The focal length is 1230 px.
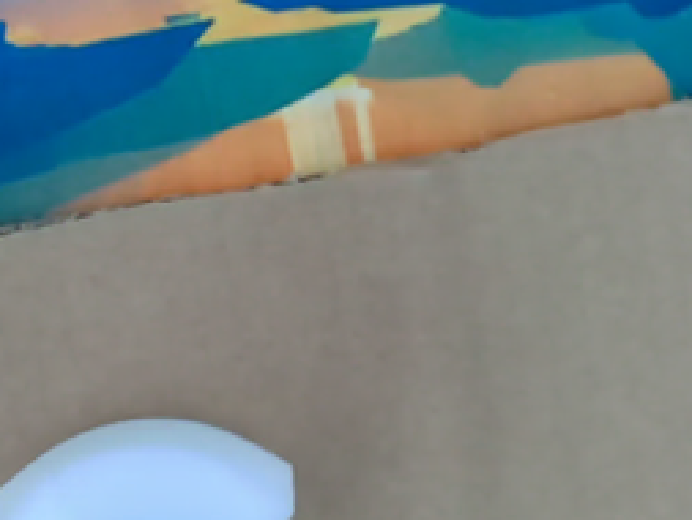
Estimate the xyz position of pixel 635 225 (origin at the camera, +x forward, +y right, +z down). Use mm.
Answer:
(298, 66, -8)

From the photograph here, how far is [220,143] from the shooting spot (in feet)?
0.955

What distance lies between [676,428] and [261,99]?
12.2 centimetres

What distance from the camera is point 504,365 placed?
296 mm

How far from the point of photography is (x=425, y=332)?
0.965 ft

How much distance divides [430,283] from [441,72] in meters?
0.049

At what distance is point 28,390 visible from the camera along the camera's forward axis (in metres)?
0.285

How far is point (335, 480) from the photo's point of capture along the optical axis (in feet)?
0.961

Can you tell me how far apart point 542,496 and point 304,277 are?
7.5 cm

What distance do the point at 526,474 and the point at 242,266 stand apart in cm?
8.2

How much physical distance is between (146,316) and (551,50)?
113mm

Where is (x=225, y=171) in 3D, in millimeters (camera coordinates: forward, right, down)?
(291, -28, -21)

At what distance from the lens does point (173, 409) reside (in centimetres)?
28.8

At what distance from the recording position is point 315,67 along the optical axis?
0.293m

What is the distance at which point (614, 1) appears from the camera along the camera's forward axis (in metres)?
0.300

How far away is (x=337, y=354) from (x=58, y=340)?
0.216ft

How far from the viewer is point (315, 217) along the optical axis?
0.954 ft

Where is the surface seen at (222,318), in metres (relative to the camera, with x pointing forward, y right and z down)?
(0.289, -0.029, 0.014)
